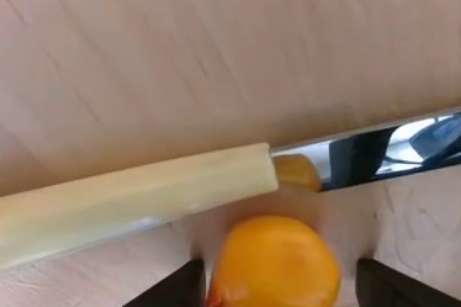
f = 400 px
Input: Counting everything to the gripper's left as seen by the camera, is the yellow stick at (57, 223) one of the things counted?
Output: yes
Input: Discarding the one that sits higher in the picture, which of the tiny orange fruit at (271, 282) or the yellow stick at (57, 223) is kept?
Output: the tiny orange fruit
Input: From the camera's view, the tiny orange fruit at (271, 282) is not on which side of the yellow stick at (57, 223): left or right?
Output: left
